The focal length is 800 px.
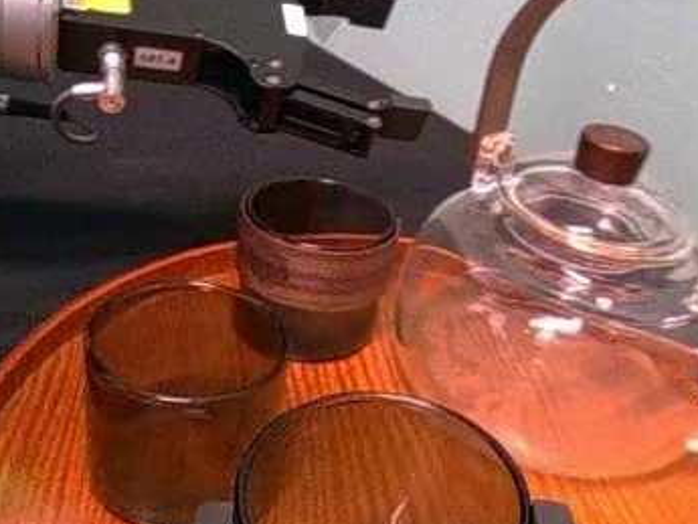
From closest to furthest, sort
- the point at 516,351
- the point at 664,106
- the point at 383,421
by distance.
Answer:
1. the point at 383,421
2. the point at 516,351
3. the point at 664,106

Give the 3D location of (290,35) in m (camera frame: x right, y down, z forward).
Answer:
(-0.025, -0.095, 0.339)

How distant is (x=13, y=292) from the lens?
0.380m

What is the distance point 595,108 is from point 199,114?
0.296 m

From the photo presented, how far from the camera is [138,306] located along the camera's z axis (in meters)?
0.285

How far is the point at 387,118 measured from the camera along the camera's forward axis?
1.095 feet

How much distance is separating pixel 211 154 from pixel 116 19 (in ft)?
0.780

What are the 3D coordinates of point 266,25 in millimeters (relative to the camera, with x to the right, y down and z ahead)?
(-35, -100, 340)

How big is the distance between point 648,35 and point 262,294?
13.14 inches

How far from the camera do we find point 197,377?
307 mm

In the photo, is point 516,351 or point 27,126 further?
point 27,126

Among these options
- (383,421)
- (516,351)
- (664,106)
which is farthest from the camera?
(664,106)

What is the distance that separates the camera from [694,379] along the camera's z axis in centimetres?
28.8

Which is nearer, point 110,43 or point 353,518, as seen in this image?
point 353,518

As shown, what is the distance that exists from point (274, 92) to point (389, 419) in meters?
0.168

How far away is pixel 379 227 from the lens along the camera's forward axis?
0.370 metres

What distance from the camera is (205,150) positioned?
21.99 inches

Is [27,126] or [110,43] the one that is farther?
[27,126]

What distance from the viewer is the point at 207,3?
0.338m

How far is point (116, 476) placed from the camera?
0.839 ft

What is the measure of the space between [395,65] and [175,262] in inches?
16.84

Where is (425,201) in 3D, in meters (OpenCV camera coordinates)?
(0.052, -0.040, 0.538)

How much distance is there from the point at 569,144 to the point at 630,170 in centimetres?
30.4
